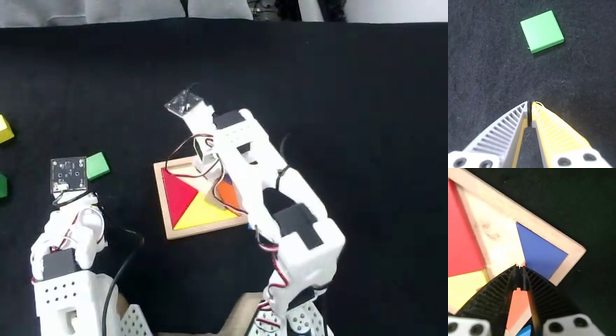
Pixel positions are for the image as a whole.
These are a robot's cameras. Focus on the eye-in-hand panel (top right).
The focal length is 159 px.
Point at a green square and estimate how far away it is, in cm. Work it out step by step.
Pixel: (542, 31)
Endpoints: (535, 15), (548, 48)
Apparent size = sqrt((548 - 535)^2 + (48 - 15)^2) = 35 px
Physical size: about 3.6 cm
Depth = focal length * physical size / apparent size = 159 * 3.6 / 35 = 16.4 cm
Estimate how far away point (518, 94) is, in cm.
15.6
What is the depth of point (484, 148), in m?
0.08
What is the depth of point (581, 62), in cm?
15.6
